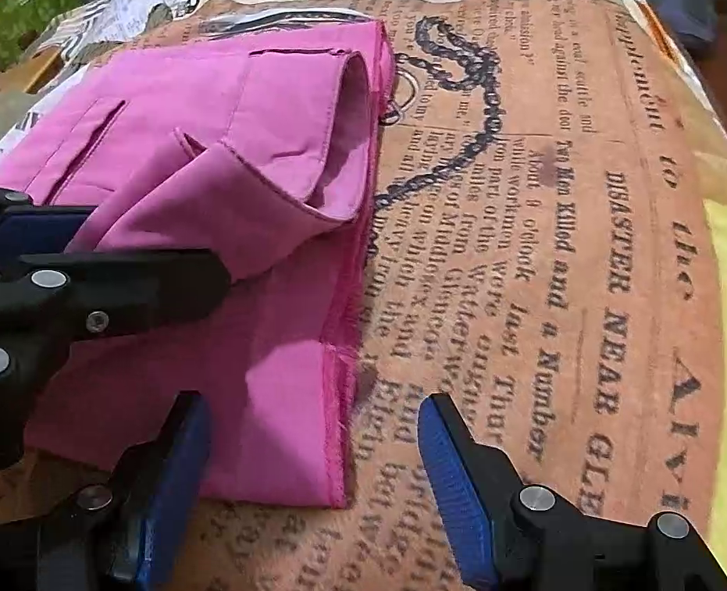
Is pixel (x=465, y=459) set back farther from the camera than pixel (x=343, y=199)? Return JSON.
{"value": false}
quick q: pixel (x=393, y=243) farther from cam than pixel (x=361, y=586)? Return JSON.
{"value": true}
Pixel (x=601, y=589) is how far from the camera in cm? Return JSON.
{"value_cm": 7}
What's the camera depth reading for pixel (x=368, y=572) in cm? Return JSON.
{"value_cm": 10}
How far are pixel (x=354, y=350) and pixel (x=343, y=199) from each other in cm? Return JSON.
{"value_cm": 6}
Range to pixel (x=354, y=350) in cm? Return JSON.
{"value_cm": 15}
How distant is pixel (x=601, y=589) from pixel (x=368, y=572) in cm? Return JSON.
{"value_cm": 6}
